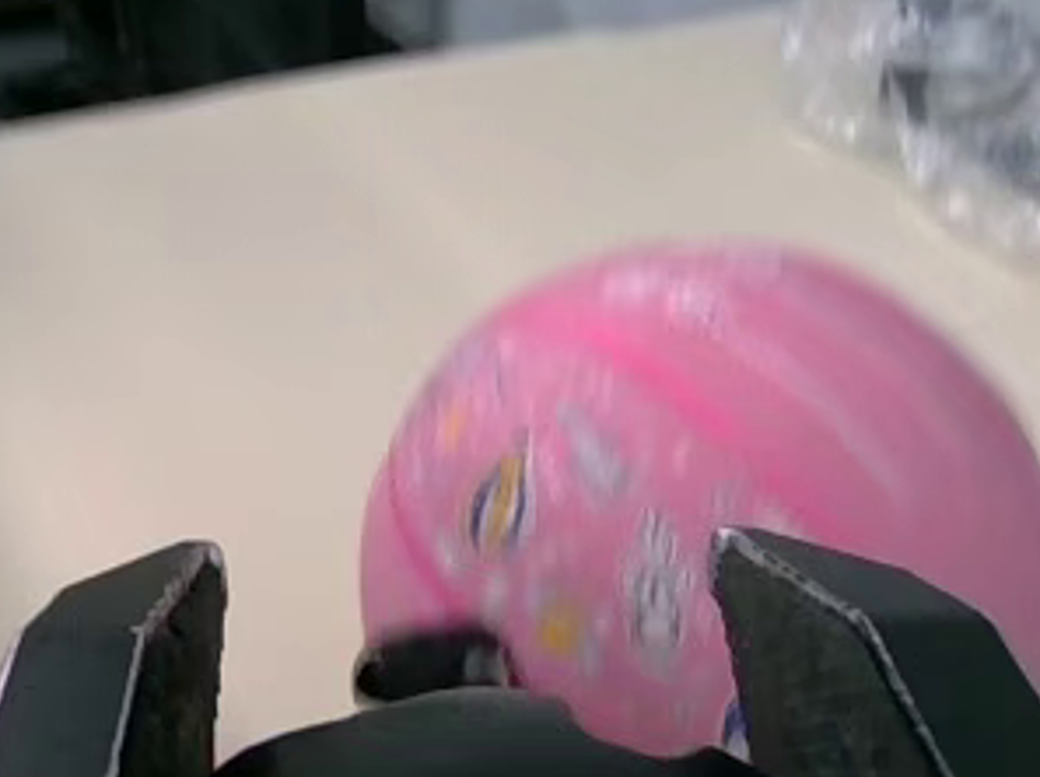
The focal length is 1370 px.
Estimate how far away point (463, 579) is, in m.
0.30
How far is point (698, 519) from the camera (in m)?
0.28
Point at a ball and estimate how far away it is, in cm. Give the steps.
Position in the image: (656, 400)
Endpoints: (362, 546), (1027, 447)
Apparent span = √((1027 - 362)² + (546 - 447)²) = 672 px
True span ≈ 15.5 cm
Distance from the camera = focal length × true span / apparent span = 1370 × 15.5 / 672 = 31.6 cm
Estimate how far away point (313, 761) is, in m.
0.09
